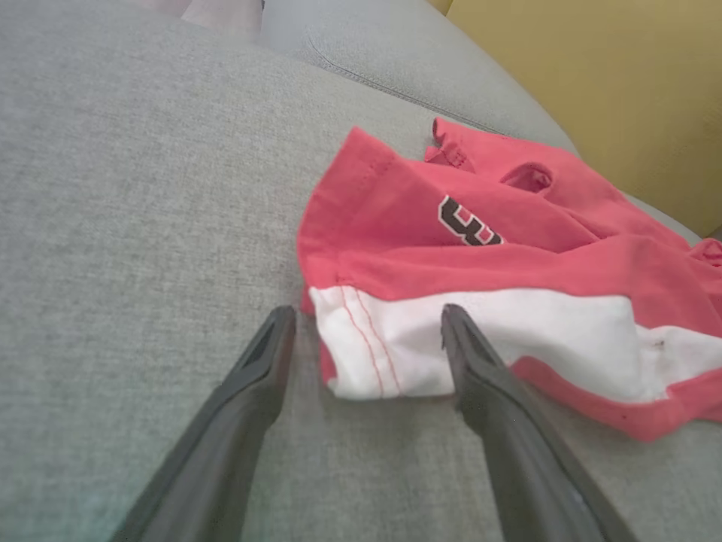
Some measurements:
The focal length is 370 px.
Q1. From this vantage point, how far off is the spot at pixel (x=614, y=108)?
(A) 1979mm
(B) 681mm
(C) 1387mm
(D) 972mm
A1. (B) 681mm

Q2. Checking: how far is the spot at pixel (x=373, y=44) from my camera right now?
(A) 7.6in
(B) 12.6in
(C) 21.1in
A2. (C) 21.1in

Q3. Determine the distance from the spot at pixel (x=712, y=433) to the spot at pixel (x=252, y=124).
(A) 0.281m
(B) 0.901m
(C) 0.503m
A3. (A) 0.281m

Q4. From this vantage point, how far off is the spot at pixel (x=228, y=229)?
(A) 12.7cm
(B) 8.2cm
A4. (A) 12.7cm

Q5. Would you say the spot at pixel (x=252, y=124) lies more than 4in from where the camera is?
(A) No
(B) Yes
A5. (B) Yes

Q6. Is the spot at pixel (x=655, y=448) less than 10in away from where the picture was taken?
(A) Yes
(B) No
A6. (A) Yes

